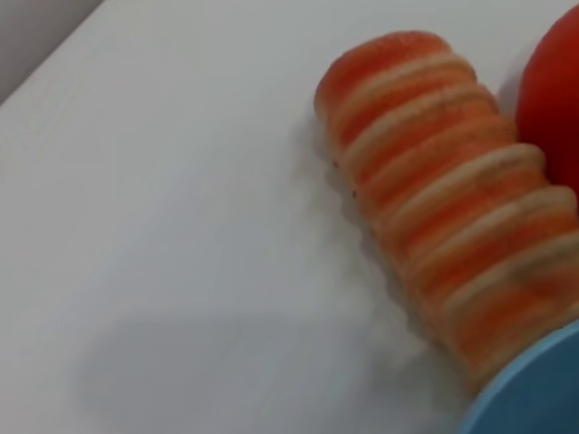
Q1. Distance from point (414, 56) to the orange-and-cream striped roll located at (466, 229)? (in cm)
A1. 6.8

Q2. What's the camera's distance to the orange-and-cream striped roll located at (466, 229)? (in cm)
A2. 25.2

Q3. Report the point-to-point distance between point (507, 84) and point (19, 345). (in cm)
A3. 20.8

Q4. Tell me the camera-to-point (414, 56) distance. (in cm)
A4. 28.3

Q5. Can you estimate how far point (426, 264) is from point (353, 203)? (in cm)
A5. 5.3

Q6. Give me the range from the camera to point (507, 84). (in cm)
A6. 32.0

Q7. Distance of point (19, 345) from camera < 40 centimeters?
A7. Yes.

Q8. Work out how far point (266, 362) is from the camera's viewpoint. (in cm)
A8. 27.6

